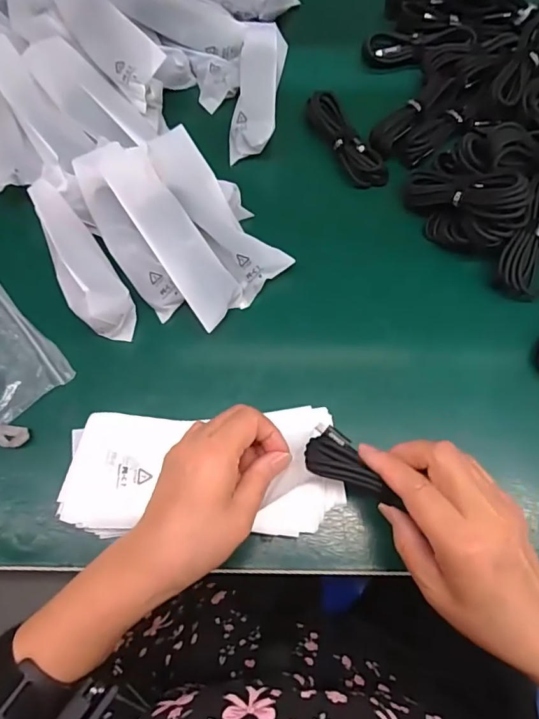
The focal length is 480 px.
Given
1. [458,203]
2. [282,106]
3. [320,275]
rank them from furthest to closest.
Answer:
1. [282,106]
2. [320,275]
3. [458,203]

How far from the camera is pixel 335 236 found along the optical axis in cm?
45.4

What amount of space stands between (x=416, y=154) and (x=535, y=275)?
155 millimetres

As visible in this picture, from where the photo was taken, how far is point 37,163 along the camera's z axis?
434 millimetres

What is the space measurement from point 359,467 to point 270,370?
0.414 ft

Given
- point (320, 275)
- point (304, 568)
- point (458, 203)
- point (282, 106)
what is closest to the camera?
point (304, 568)

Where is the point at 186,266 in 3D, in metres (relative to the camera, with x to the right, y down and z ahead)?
(-0.068, -0.076, 0.398)

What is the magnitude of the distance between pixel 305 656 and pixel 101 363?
0.909 feet

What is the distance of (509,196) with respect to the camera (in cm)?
37.5

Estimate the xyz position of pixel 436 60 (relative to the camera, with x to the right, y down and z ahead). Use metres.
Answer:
(0.163, -0.291, 0.470)

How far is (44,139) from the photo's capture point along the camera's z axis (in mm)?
439

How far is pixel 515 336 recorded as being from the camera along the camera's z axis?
41.8 centimetres

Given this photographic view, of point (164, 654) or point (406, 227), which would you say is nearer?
point (164, 654)

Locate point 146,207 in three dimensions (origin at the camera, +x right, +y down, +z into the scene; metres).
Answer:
(-0.099, -0.122, 0.389)

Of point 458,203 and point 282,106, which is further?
point 282,106

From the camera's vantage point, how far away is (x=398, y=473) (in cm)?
29.3

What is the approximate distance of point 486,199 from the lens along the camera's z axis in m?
0.386

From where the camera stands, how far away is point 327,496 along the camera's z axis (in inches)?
14.02

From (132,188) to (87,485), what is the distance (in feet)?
0.762

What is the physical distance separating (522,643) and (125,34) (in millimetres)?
547

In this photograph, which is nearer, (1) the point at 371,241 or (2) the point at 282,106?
(1) the point at 371,241

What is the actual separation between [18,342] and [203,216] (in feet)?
0.633

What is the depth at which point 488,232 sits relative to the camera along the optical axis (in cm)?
39.1
